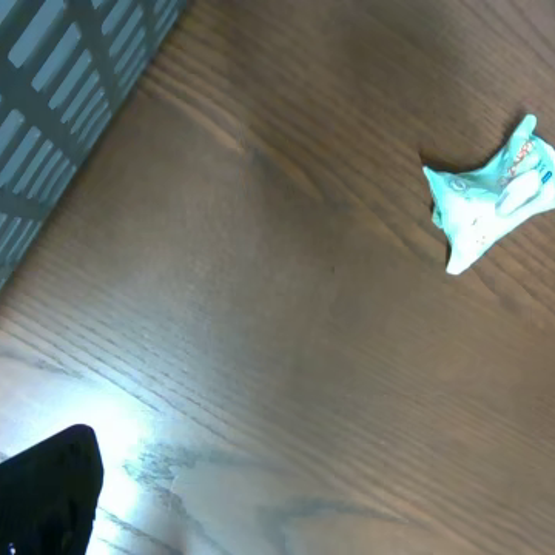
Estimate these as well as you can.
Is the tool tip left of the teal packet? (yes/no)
Yes
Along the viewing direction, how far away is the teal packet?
Roughly 36.1cm
